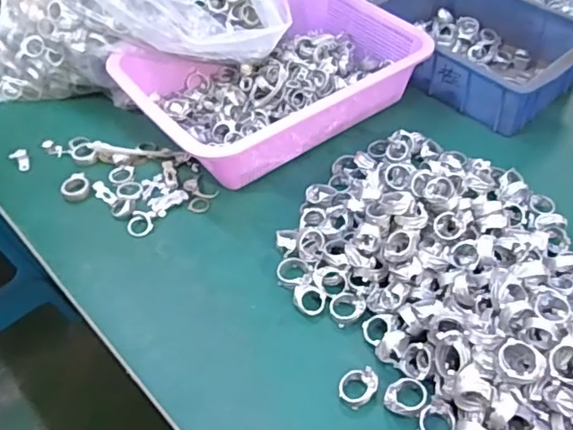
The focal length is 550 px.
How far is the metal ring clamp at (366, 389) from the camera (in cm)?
40.3
